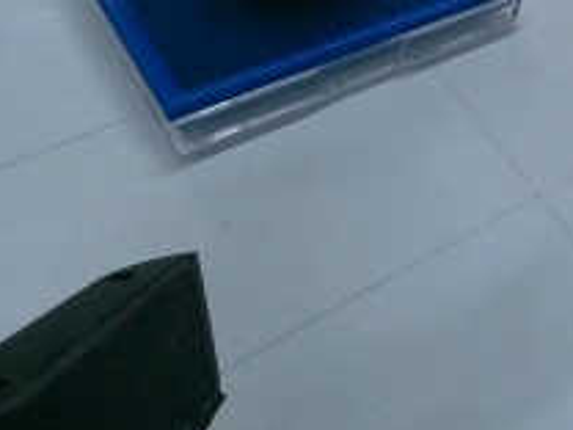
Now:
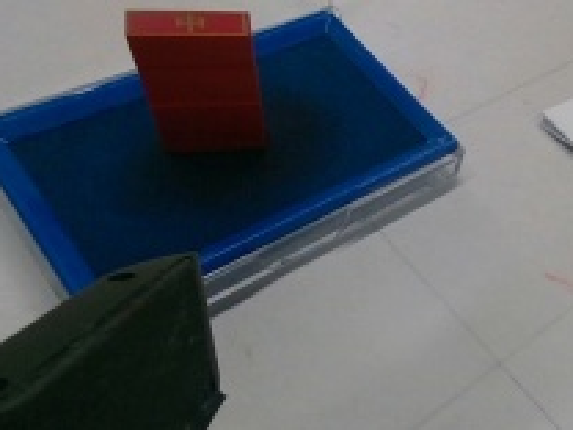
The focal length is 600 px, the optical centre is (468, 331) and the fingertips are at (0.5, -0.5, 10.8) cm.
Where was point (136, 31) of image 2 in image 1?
out of view
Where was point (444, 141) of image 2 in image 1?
out of view
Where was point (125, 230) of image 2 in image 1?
[201, 38]
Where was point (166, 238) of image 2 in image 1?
[235, 48]
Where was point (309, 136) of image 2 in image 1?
out of view
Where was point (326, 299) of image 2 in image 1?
[381, 123]
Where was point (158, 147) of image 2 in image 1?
out of view
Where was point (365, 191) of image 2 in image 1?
[423, 21]
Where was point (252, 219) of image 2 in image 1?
[316, 37]
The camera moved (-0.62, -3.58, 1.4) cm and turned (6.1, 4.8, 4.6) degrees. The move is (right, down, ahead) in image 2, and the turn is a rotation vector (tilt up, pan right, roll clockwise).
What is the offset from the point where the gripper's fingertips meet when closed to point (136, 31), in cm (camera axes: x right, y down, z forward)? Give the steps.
Same point in image 1: out of view, so can't triangulate
Estimated depth: about 16.0 cm
Right of the camera: about -9.0 cm
Down from the camera: about -8.1 cm
Offset = (right, down, depth) - fingertips = (-9.0, -8.1, 16.0) - (0.5, -0.5, 10.8) = (-9.5, -7.6, 5.2) cm
Is that point where the fingertips would close? no
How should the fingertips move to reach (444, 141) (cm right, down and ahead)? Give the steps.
Same point in image 1: out of view, so can't triangulate
Estimated depth: about 21.5 cm
Right of the camera = (x - centre x) * depth / focal length = (444 - 468) * 21.5 / 600 = -0.9 cm
Down from the camera = (y - centre y) * depth / focal length = (141 - 331) * 21.5 / 600 = -6.8 cm
Offset = (right, down, depth) - fingertips = (-0.9, -6.8, 21.5) - (0.5, -0.5, 10.8) = (-1.4, -6.3, 10.7) cm
Is that point where the fingertips would close? no
